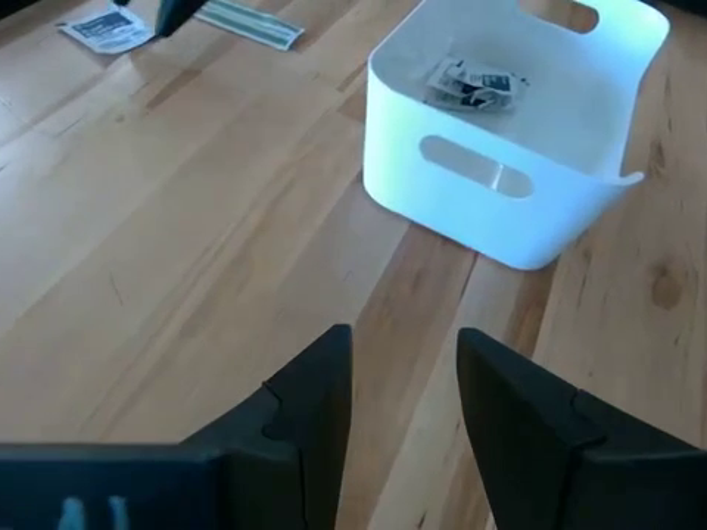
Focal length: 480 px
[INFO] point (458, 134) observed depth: 214 millimeters
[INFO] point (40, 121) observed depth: 290 millimeters
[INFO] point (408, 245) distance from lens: 271 millimeters
